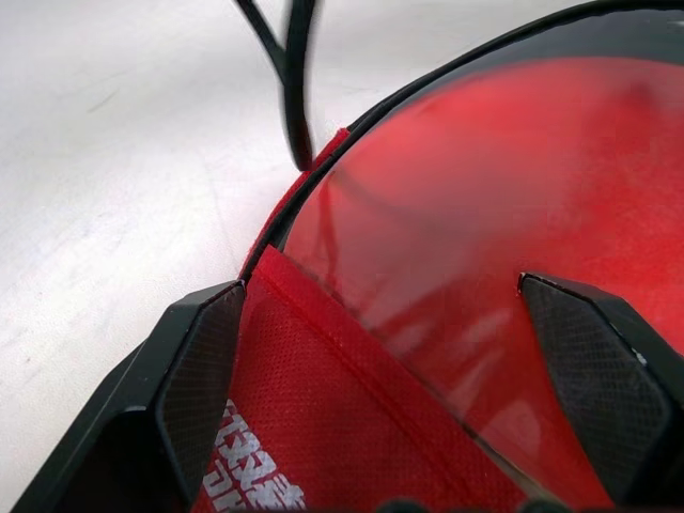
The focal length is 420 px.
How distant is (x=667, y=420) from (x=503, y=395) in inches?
1.36

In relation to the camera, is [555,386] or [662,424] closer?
[662,424]

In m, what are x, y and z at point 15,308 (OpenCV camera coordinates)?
(-0.109, 0.017, 0.140)

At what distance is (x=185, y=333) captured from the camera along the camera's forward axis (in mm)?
70

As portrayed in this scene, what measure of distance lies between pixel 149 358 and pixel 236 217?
0.09 m

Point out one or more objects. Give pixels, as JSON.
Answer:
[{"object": "table tennis paddle", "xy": [460, 182]}]

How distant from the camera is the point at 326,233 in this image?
0.387ft

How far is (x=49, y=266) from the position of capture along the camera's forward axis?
0.15 m

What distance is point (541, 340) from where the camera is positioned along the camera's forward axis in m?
0.09

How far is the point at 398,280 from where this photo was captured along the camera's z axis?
107 mm

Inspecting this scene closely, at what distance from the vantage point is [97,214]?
16.2 centimetres

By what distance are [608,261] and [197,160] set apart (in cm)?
14.6

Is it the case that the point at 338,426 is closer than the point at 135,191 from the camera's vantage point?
Yes

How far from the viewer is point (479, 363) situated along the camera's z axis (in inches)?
3.75

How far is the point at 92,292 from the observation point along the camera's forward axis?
142 mm

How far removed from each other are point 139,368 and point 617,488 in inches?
3.09

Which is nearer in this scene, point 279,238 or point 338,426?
point 338,426

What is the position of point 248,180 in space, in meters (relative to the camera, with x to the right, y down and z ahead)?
(-0.034, -0.029, 0.159)
